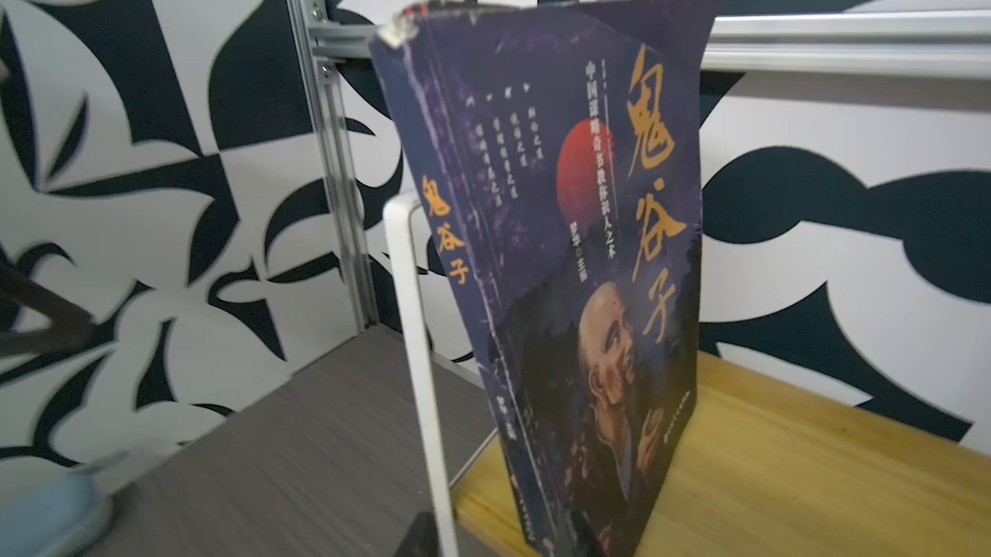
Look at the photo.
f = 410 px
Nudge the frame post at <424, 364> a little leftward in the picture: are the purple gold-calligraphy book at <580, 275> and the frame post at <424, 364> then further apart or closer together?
further apart

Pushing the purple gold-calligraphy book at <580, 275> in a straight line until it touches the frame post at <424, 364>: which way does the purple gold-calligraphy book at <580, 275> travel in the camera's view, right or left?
left

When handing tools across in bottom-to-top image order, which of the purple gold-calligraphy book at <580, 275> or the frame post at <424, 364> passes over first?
the frame post

